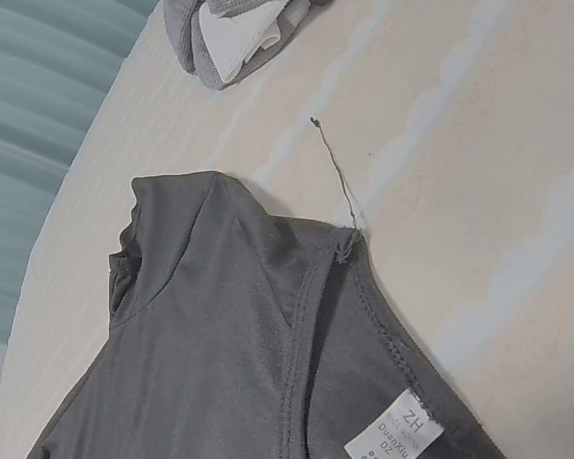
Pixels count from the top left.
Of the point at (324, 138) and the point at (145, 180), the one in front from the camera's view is the point at (324, 138).
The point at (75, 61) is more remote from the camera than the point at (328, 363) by 105 cm.
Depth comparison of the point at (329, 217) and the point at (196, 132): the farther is the point at (196, 132).
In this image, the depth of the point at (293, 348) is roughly 16 cm.
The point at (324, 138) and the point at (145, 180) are 22 cm apart.
